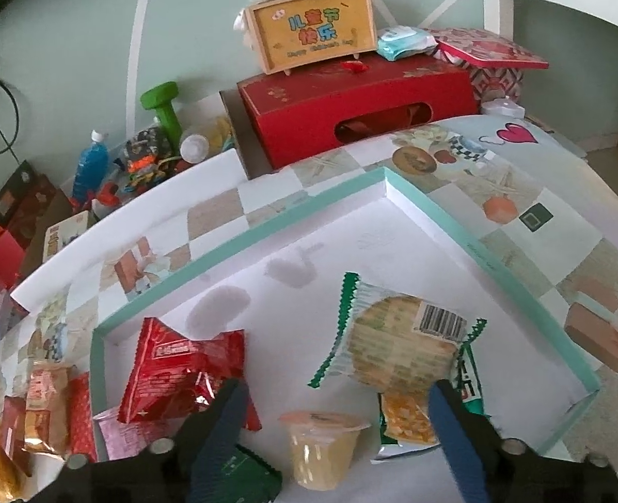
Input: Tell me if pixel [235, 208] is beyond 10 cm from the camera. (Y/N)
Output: Y
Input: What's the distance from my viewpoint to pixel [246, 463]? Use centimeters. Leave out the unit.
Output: 13.7
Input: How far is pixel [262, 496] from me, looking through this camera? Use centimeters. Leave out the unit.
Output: 12.3
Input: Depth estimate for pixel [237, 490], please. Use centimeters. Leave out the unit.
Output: 12.2
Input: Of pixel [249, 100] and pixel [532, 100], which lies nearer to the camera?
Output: pixel [249, 100]
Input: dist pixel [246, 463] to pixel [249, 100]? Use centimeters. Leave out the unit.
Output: 45.9
